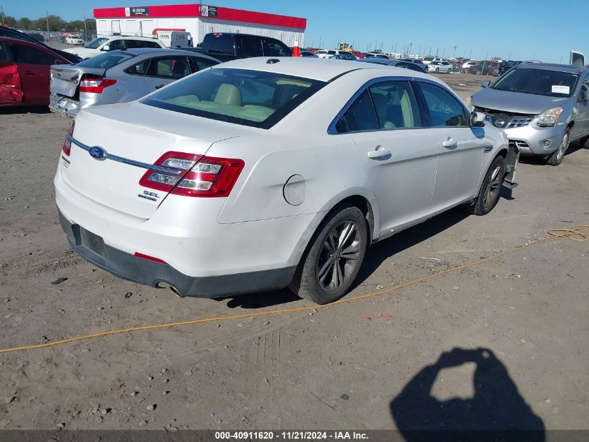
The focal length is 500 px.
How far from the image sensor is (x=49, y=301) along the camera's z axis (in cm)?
350

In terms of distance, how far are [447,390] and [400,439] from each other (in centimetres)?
53

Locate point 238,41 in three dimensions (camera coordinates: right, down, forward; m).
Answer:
(-1.72, -5.50, 15.34)

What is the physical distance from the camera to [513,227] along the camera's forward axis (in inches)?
232

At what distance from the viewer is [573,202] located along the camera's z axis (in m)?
7.19

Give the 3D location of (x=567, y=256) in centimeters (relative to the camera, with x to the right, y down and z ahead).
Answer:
(279, 36, 511)

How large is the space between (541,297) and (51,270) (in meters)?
3.99

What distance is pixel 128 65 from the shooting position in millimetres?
9260

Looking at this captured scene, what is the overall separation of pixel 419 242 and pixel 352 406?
2.76 m

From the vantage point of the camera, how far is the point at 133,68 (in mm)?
9307

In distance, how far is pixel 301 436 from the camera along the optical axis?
254 cm

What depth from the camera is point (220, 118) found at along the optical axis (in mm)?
3321

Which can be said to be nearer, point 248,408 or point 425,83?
point 248,408

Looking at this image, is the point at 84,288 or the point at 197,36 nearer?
the point at 84,288

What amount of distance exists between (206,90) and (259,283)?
164 centimetres

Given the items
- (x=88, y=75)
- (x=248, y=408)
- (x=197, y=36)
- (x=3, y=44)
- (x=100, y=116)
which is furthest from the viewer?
(x=197, y=36)

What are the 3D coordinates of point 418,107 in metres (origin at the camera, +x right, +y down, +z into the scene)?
(1.10, -1.00, 4.44)

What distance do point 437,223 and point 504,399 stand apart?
3122 millimetres

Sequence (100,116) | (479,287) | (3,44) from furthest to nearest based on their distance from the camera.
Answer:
(3,44), (479,287), (100,116)

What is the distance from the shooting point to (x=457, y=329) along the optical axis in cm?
359

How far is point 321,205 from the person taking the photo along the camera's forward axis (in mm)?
3252

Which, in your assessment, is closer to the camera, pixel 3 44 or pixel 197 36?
pixel 3 44

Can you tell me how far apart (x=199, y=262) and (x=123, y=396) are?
82 cm
